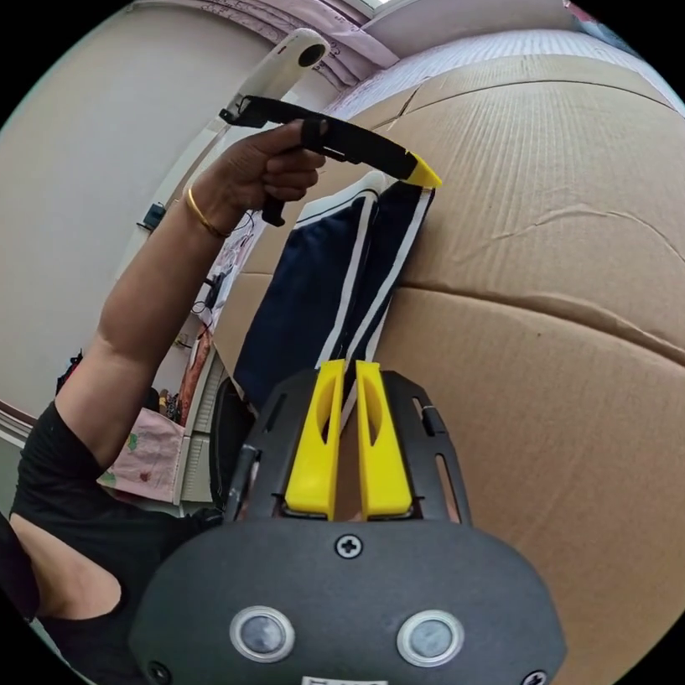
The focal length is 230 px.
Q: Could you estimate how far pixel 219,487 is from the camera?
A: Pixel 219,487 sits about 29.1 in away.
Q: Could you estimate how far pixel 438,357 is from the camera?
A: Pixel 438,357 sits about 10.2 in away.
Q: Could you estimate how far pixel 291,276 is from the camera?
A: Pixel 291,276 sits about 21.3 in away.
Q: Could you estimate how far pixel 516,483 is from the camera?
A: Pixel 516,483 sits about 5.9 in away.
